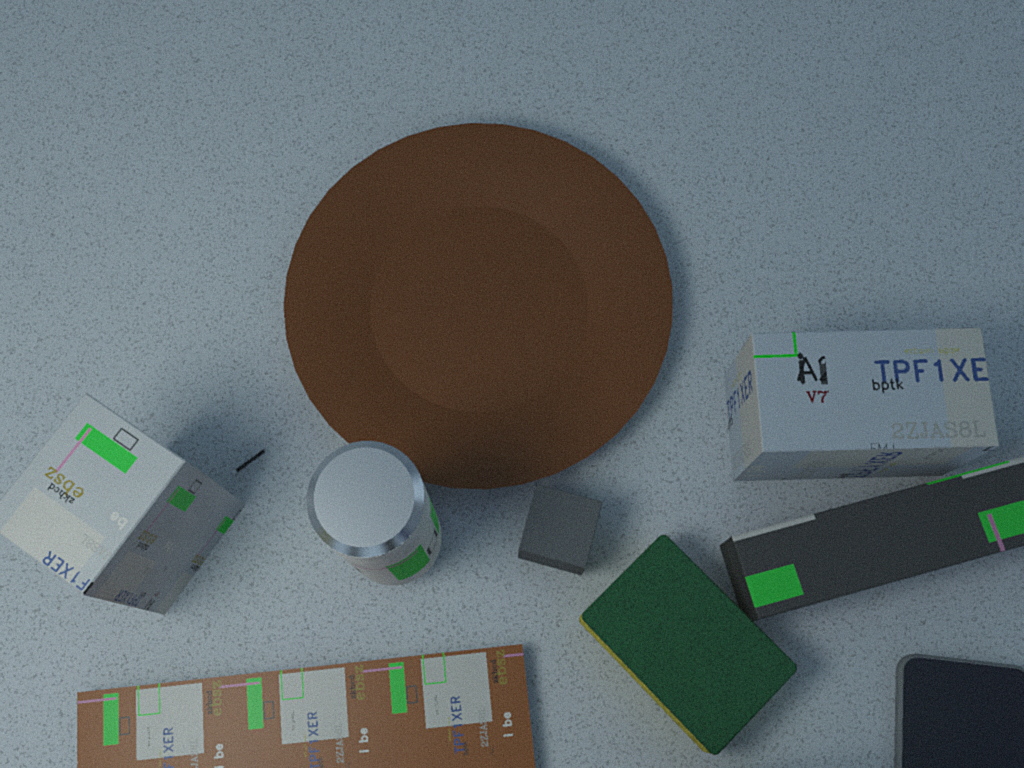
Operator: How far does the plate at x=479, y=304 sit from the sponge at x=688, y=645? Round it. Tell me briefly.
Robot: The 3D distance between the sponge at x=688, y=645 and the plate at x=479, y=304 comes to 9 in.
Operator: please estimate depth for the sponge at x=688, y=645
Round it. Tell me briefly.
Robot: The range from the camera to the sponge at x=688, y=645 is 23 in.
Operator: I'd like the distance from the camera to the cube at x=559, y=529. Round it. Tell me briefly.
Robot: From the viewpoint of this photo, the cube at x=559, y=529 is 23 in away.
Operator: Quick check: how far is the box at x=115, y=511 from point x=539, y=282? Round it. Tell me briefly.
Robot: Measured in 3D, the distance from the box at x=115, y=511 to point x=539, y=282 is 11 in.
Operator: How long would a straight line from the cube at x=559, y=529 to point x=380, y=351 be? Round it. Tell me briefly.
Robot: The distance of the cube at x=559, y=529 from point x=380, y=351 is about 6 in.
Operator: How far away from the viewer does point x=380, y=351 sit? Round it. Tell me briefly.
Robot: Point x=380, y=351 is at a depth of 25 in.
